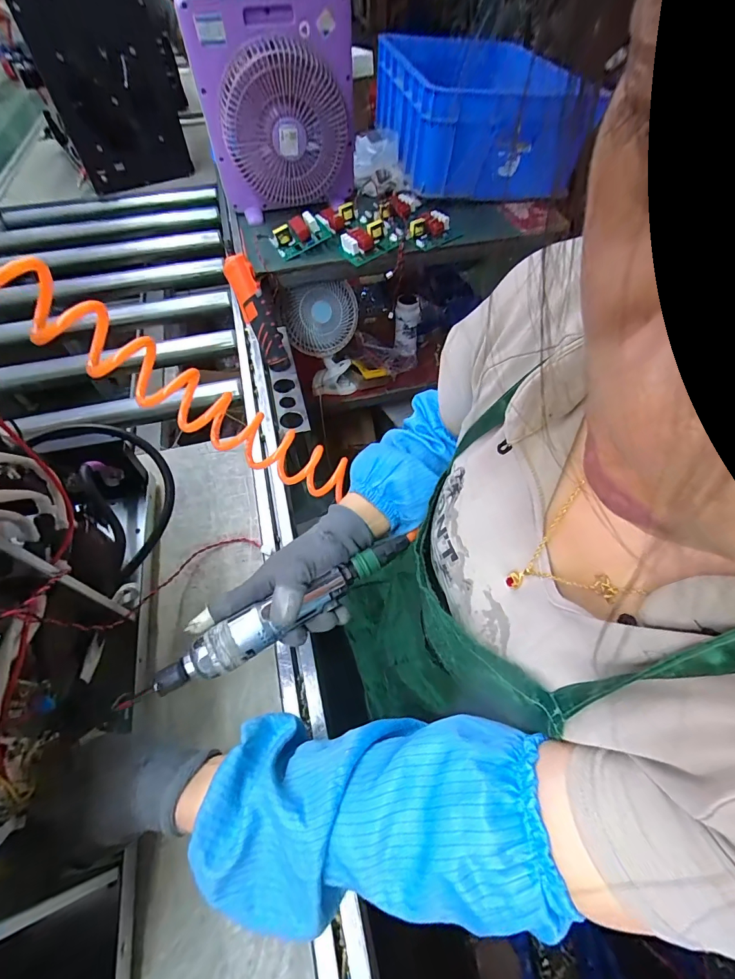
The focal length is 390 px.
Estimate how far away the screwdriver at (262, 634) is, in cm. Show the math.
Edge pixels: (118, 709), (411, 540)
Physical size across the view ~ 30.6 cm
Size in pixels = sqrt((411 - 118)**2 + (709 - 540)**2) = 338 px
Depth = focal length * physical size / size in pixels = 390 * 30.6 / 338 = 35.3 cm
